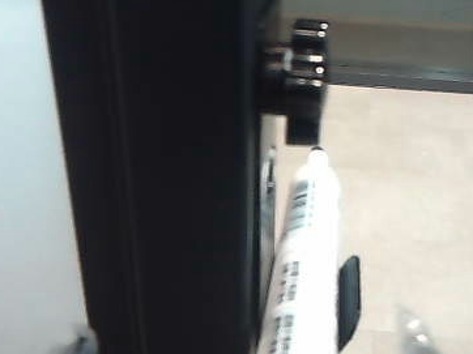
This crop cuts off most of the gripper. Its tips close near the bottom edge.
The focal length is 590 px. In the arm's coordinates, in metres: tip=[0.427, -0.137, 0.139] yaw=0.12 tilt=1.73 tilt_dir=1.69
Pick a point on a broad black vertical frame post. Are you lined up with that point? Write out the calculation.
Broad black vertical frame post: at (154, 102)
Going straight down, the gripper lands at: (248, 344)
Error right in the picture ≈ -0.015 m
Error up in the picture ≈ 0.007 m
Picture right, in the arm's axes = (cos(yaw), sin(yaw)) = (cos(0.12), sin(0.12)) = (0.993, 0.120)
Picture up, in the arm's axes = (-sin(yaw), cos(yaw)) = (-0.120, 0.993)
Move = error right × picture right + error up × picture up = -0.015 × (0.993, 0.120) + 0.007 × (-0.120, 0.993) = (-0.016, 0.005) m
New position = tip + move = (0.427, -0.137) + (-0.016, 0.005) = (0.411, -0.132) m
Length of the move = √((-0.016)² + 0.005²) = 0.017 m
Lined up (within 0.02 m)? 0.017 < 0.02, so yes
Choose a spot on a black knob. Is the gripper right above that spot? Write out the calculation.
Black knob: at (297, 80)
Going straight down, the gripper lands at: (248, 344)
Error right in the picture ≈ 0.005 m
Error up in the picture ≈ 0.014 m
Picture right, in the arm's axes = (cos(yaw), sin(yaw)) = (cos(0.12), sin(0.12)) = (0.993, 0.120)
Picture up, in the arm's axes = (-sin(yaw), cos(yaw)) = (-0.120, 0.993)
Move = error right × picture right + error up × picture up = 0.005 × (0.993, 0.120) + 0.014 × (-0.120, 0.993) = (0.003, 0.015) m
New position = tip + move = (0.427, -0.137) + (0.003, 0.015) = (0.430, -0.122) m
Length of the move = √(0.003² + 0.015²) = 0.015 m
Lined up (within 0.02 m)? 0.015 < 0.02, so yes
